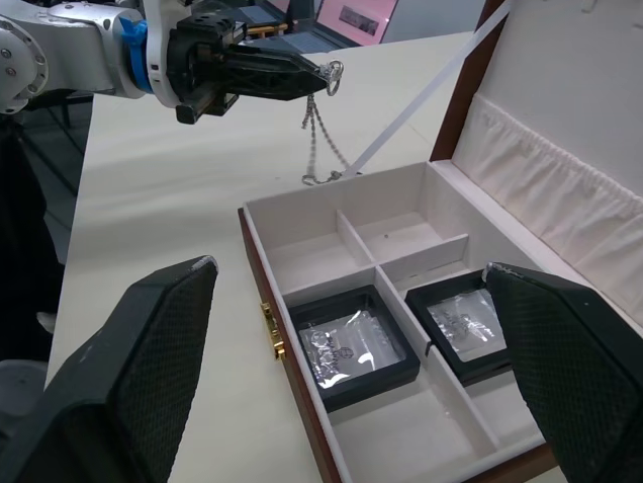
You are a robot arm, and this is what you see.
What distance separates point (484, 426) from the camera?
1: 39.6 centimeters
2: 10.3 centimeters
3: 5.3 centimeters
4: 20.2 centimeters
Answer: 4: 20.2 centimeters
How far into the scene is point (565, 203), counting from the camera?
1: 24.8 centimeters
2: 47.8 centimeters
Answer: 1: 24.8 centimeters
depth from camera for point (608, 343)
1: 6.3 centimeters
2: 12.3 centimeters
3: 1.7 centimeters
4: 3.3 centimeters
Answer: 1: 6.3 centimeters
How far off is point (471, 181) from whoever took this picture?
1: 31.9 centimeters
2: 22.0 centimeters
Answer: 1: 31.9 centimeters
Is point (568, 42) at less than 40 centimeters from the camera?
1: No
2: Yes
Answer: 2: Yes
